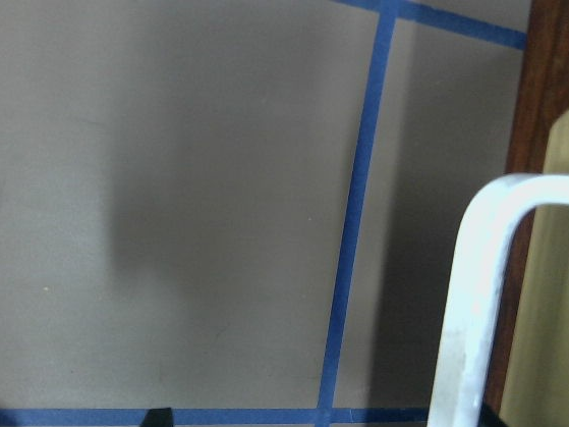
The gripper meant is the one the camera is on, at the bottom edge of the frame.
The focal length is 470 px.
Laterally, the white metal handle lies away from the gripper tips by 5.3 centimeters right.
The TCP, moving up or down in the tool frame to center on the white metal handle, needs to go 6.8 centimeters up.
